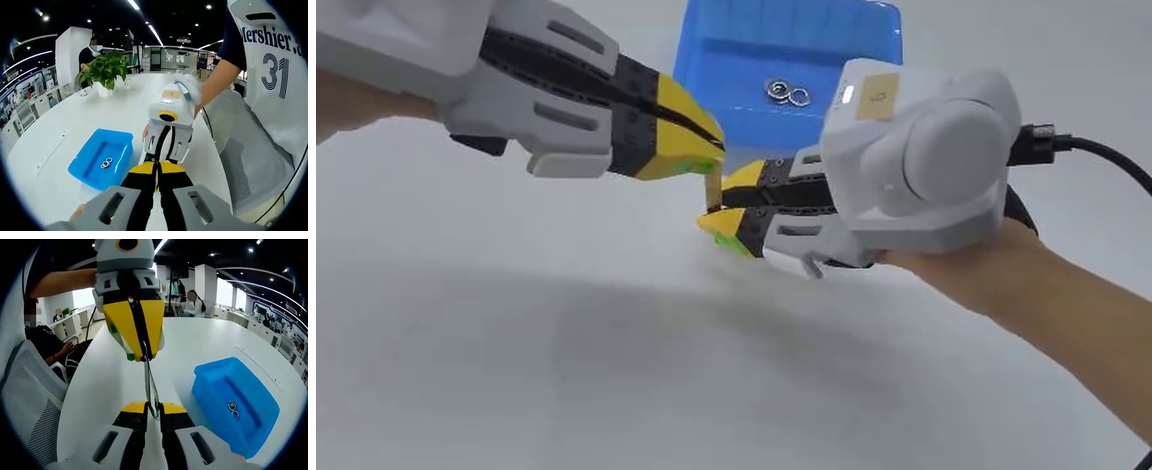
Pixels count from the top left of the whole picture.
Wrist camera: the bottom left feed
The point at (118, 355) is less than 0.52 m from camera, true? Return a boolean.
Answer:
true
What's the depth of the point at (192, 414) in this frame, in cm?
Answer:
Roughly 13.4 cm.
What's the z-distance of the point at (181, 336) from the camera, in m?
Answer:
The depth is 0.380 m.
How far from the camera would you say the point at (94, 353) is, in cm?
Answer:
Roughly 28.7 cm from the viewpoint.
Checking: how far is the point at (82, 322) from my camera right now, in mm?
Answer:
Approximately 3021 mm.
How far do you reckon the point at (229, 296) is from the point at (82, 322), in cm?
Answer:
Approximately 679.9 cm.
